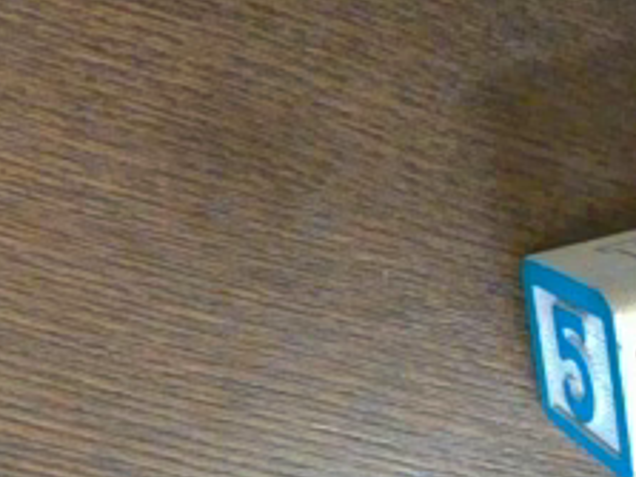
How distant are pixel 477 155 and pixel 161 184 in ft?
0.174

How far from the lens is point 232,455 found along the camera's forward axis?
16.4cm

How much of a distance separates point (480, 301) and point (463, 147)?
0.088ft

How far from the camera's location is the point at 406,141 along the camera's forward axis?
16.0 centimetres

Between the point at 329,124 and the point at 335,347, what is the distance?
1.51 inches

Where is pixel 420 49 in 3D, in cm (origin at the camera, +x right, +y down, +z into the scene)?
(1.6, -3.1, 15.8)

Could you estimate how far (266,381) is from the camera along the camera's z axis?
0.533 feet

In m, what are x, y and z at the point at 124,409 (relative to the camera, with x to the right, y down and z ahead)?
(-0.034, 0.030, 0.158)

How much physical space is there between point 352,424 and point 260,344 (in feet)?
0.073

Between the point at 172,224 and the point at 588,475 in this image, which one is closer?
the point at 172,224

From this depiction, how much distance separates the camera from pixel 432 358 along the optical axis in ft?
0.551

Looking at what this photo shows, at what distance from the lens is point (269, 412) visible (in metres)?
0.164

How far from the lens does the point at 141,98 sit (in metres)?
0.149

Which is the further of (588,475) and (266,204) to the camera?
(588,475)

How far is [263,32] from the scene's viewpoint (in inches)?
5.97

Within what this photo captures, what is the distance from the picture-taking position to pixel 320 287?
6.35 inches

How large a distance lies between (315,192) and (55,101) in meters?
0.046

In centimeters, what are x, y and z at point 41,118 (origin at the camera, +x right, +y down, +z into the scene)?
(-4.5, -2.0, 14.6)

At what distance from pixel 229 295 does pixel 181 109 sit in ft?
0.106

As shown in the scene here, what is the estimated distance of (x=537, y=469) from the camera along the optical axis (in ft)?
0.578
